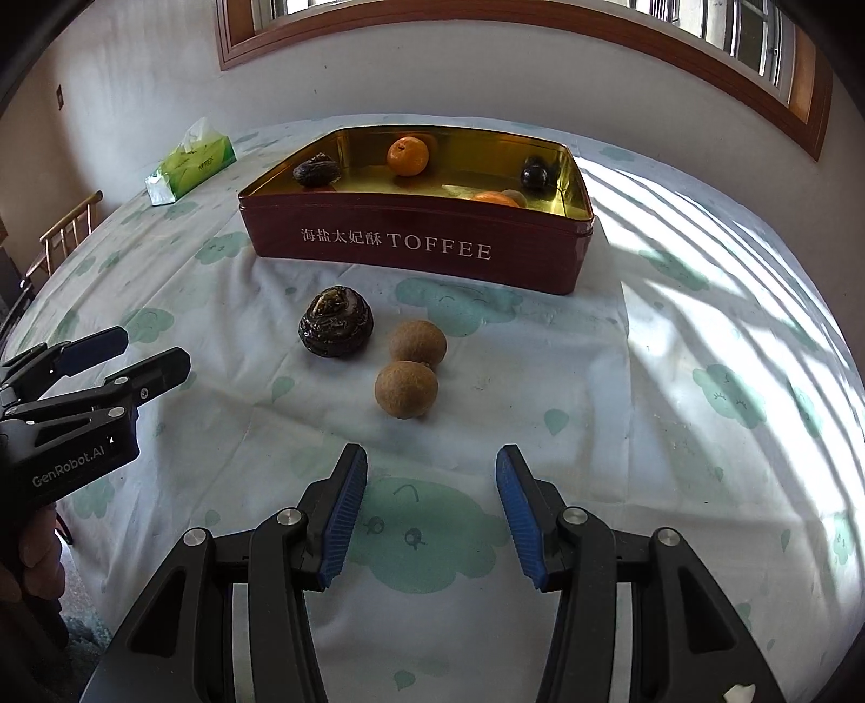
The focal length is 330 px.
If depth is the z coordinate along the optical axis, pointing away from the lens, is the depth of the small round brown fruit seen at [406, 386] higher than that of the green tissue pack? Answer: no
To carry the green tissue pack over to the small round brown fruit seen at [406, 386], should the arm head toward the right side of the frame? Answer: yes
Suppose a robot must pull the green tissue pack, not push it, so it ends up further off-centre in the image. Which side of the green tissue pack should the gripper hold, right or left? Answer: left
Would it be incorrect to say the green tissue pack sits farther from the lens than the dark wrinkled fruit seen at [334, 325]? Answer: no
